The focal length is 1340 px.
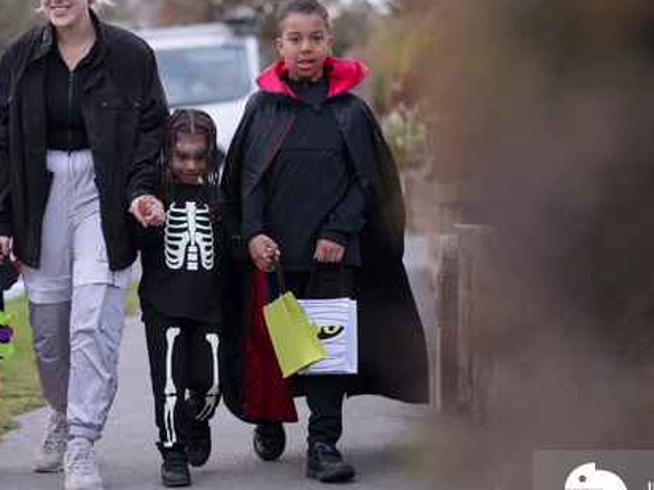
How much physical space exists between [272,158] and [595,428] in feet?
11.1

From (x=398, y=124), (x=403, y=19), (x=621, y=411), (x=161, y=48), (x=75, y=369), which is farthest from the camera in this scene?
(x=161, y=48)

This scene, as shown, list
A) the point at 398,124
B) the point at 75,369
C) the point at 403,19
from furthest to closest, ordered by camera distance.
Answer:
the point at 398,124
the point at 75,369
the point at 403,19

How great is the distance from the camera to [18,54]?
5.14m

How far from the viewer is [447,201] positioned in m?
3.13

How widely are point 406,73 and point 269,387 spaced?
3889 mm

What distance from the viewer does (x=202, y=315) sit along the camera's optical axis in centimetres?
517

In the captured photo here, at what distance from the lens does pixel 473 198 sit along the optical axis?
1885 mm

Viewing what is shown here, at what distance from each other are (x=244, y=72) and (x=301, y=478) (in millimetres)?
12592

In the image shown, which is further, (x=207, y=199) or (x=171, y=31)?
(x=171, y=31)

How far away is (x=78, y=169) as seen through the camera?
201 inches

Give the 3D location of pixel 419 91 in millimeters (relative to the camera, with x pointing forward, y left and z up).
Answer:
(1800, -124, 206)

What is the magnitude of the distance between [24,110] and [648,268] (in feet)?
11.7

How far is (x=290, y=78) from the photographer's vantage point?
5.40 m

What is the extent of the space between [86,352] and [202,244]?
61cm

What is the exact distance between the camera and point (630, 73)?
1774 millimetres

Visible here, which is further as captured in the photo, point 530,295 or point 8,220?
point 8,220

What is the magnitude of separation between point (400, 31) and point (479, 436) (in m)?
0.69

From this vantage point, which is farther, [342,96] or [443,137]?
[342,96]

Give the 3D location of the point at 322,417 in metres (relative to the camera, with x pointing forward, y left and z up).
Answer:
(5.24, 0.02, -0.68)

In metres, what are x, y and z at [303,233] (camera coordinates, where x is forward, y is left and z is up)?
(5.26, 0.09, 0.05)

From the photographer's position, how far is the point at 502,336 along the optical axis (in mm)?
1964

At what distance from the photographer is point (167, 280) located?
17.0 feet
